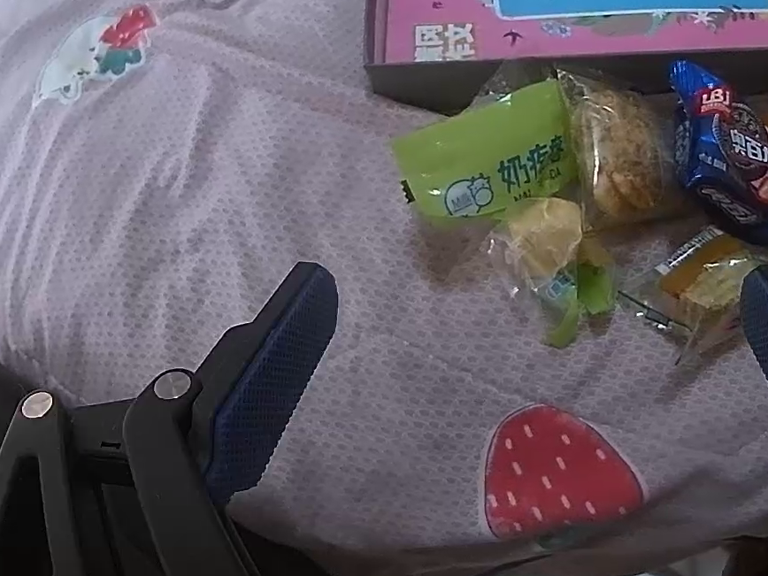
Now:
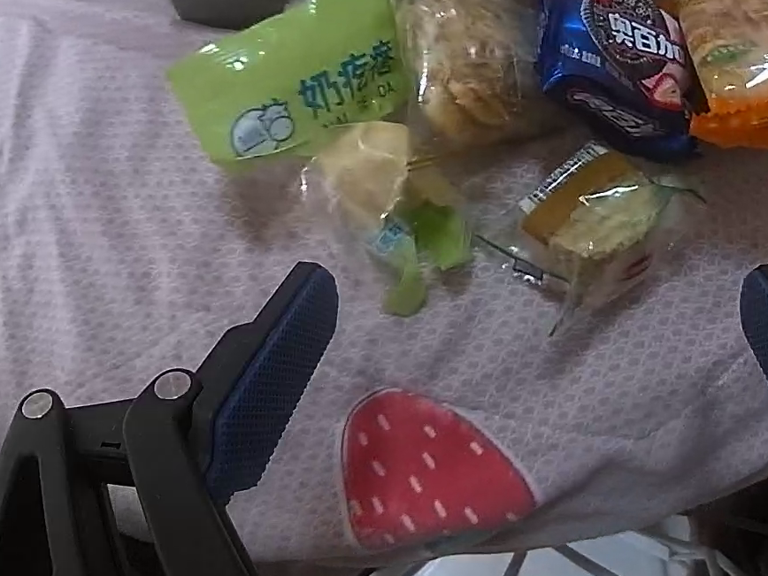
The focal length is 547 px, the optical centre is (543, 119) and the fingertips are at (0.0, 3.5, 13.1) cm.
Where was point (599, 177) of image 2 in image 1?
[717, 252]
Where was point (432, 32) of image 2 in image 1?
[599, 133]
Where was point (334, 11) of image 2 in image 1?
[524, 109]
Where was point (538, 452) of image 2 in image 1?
[650, 460]
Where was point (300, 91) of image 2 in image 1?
[499, 169]
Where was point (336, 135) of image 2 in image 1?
[524, 206]
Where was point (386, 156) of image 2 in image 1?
[565, 225]
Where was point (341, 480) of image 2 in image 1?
[483, 477]
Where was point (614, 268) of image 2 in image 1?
[724, 319]
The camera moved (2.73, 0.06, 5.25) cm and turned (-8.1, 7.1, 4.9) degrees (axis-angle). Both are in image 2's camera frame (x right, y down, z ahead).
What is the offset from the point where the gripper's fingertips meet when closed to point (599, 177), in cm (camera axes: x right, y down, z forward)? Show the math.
In image 1: (717, 252)
Lens distortion: too large to triangulate
Depth by eye ≈ 14.9 cm
Right of the camera = (x - centre x) · depth / focal length = (599 - 543) · 14.9 / 547 = 1.5 cm
Down from the camera = (y - centre y) · depth / focal length = (177 - 119) · 14.9 / 547 = 1.6 cm
From the fingertips = (right, down, depth) - fingertips = (1.5, 1.6, 14.9) - (0.0, 3.5, 13.1) = (1.5, -1.9, 1.8) cm
Between the fingers? no
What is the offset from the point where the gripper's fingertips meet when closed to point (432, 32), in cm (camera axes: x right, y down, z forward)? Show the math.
In image 1: (599, 133)
Lens distortion: small
Without the rotation = (599, 133) rotated by (8.1, -7.1, -4.9) degrees = (529, 54)
Disparity in x = 529 - 432 = 97 px
Pixels from centre = 529 - 543 = -14 px
Depth = (focal length · move right - pixels from centre · move ahead) / disparity = (547 · 2.73 - (-14) · 5.25) / 97 = (1493.31 - (-73.5)) / 97 = 1566.81 / 97 = 16.2 cm
Right of the camera = (x - centre x) · depth / focal length = (432 - 543) · 16.2 / 547 = -3.3 cm
Down from the camera = (y - centre y) · depth / focal length = (32 - 119) · 16.2 / 547 = -2.6 cm
From the fingertips = (right, down, depth) - fingertips = (-3.3, -2.6, 16.2) - (0.0, 3.5, 13.1) = (-3.3, -6.1, 3.1) cm
Between the fingers? no
